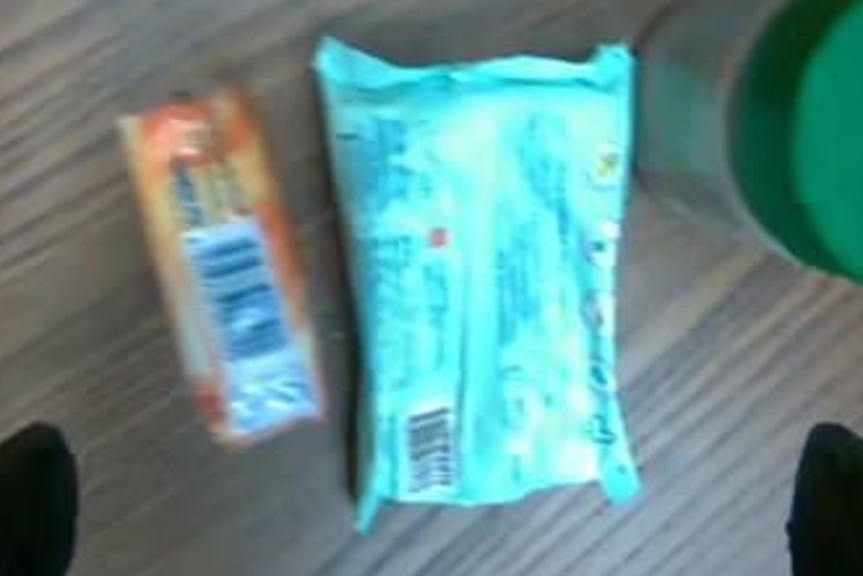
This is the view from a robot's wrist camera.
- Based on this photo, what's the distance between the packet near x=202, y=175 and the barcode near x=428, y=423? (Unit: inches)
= 3.7
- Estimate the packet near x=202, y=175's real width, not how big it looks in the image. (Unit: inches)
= 1.1
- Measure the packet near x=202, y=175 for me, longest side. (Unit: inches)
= 2.8
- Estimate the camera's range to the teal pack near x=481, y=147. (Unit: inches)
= 8.1
